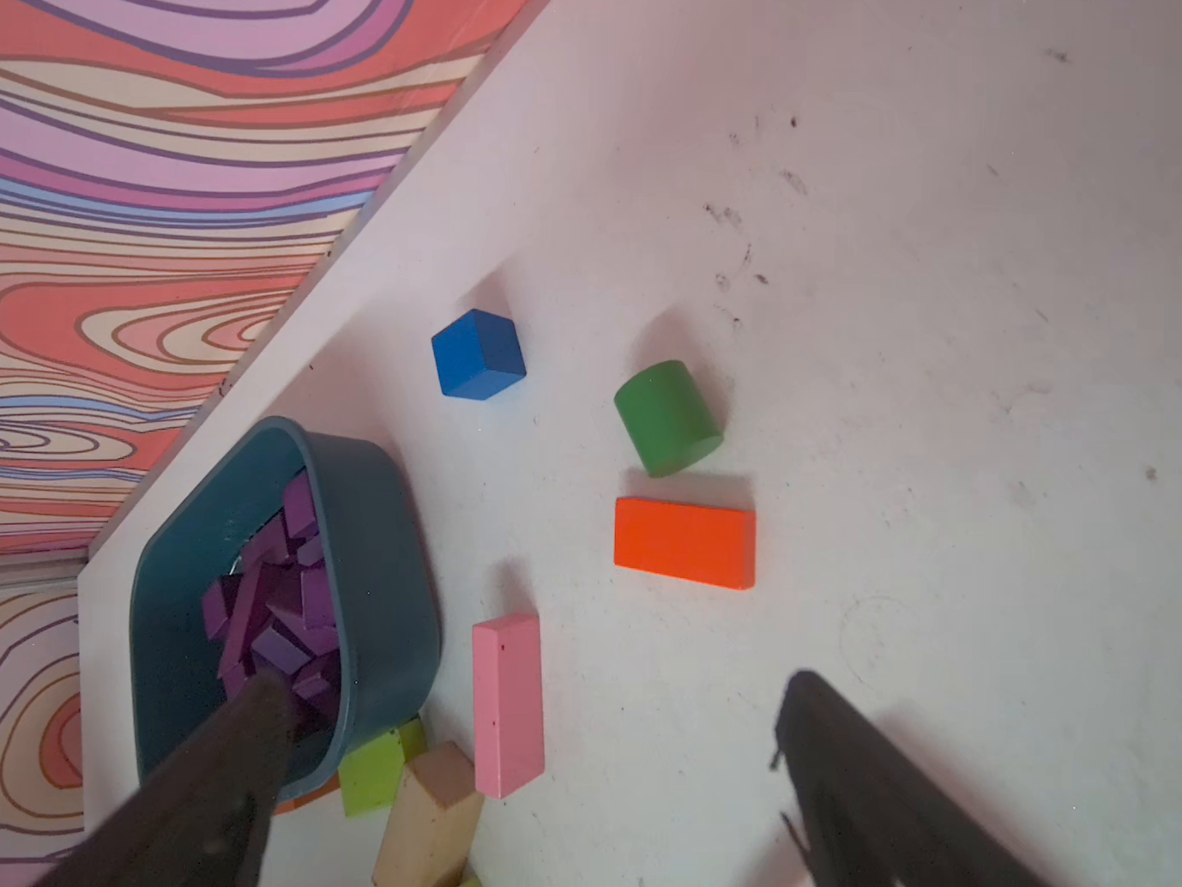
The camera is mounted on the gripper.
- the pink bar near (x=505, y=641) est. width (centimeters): 3.0
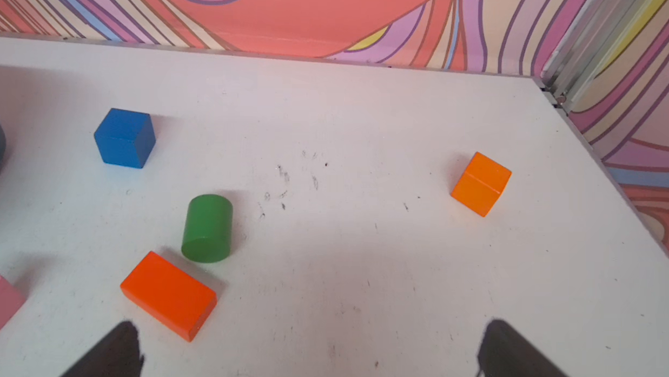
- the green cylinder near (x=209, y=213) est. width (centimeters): 2.8
